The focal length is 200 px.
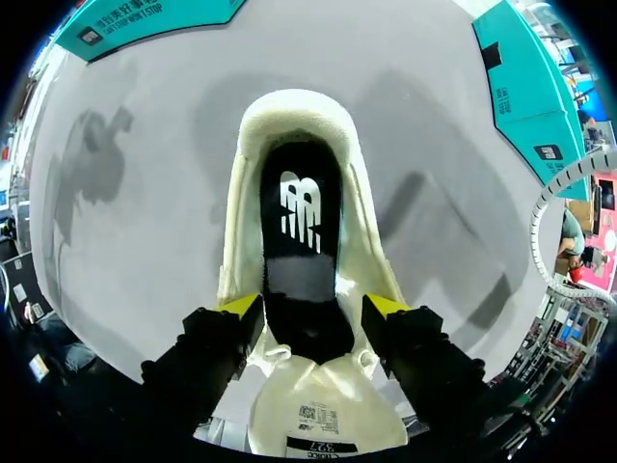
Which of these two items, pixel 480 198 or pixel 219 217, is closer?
pixel 219 217

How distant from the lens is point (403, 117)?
0.182 metres

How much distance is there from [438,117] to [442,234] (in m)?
0.141

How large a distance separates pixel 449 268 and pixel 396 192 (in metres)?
0.129

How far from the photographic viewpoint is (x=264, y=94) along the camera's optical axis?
16.5 centimetres

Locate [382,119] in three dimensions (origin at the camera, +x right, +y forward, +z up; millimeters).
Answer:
(70, 180, 104)

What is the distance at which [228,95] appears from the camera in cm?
16.1

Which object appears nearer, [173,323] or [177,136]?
[177,136]

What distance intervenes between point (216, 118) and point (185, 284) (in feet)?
0.568

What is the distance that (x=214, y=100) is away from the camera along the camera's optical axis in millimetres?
160

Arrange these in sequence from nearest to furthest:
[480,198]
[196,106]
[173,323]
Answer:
[196,106] < [173,323] < [480,198]

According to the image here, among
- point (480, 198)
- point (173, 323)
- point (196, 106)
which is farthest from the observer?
point (480, 198)

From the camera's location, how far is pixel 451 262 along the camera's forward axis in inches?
8.37

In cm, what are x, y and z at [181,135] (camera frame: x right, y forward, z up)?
(-13.1, 16.1, 8.7)

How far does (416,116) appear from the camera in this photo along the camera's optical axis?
0.600 feet

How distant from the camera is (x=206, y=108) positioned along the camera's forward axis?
0.527 feet

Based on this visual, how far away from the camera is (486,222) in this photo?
0.698 feet

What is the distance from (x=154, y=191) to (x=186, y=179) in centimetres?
4.4

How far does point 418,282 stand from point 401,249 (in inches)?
2.07

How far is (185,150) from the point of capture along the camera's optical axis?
16.4 cm

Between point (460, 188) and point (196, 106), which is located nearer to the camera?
point (196, 106)

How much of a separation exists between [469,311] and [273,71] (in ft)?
1.380

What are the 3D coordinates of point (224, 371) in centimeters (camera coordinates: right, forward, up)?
(-3.1, 5.2, -5.3)
